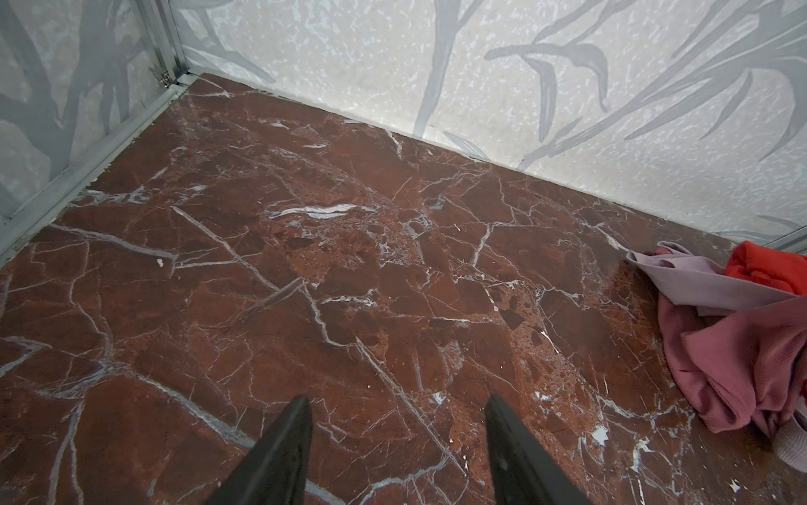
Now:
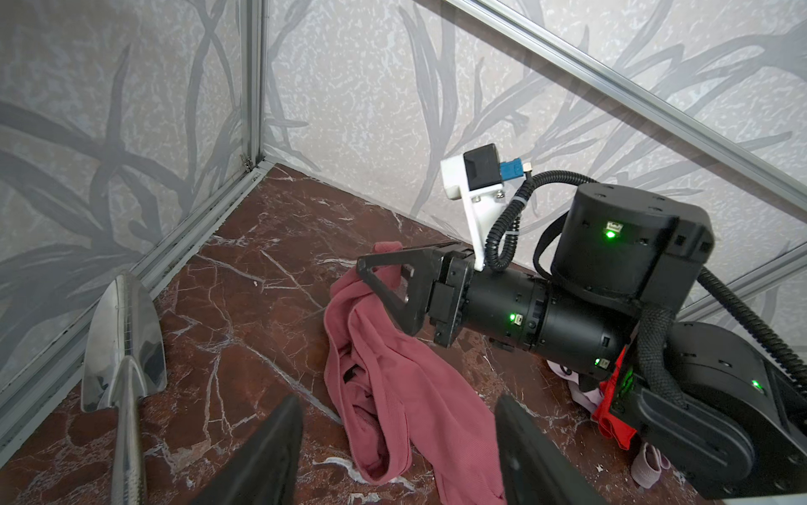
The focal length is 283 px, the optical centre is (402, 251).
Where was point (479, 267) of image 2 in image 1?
moved
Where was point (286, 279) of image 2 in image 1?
[216, 249]
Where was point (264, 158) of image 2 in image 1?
[188, 70]
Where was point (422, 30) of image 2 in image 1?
out of view
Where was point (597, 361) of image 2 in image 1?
moved
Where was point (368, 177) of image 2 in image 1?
[345, 81]
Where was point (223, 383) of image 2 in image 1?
[87, 456]
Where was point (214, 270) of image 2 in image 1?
[84, 248]
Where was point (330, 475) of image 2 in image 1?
out of view
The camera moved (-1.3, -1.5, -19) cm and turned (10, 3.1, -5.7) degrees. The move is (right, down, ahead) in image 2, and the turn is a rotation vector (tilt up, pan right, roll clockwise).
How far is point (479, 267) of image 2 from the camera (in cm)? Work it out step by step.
Match in image 1: it moved, so can't triangulate
Depth by eye ≈ 22.1 cm
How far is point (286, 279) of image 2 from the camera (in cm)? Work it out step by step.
Match in image 1: (216, 249)
Lens distortion: small
Corrected for the turn = (216, 249) rotated by (-10, -3.1, 5.7) degrees = (190, 279)
Parallax in x = 190 - 286 = -96 px
Pixels from centre = 190 - 402 = -212 px
Depth = (focal length × move right - pixels from centre × move ahead) / parallax = (283 × (-1.3) - (-212) × (-19)) / (-96) = (-367.9 - 4028) / (-96) = -4395.9 / (-96) = 45.8 cm
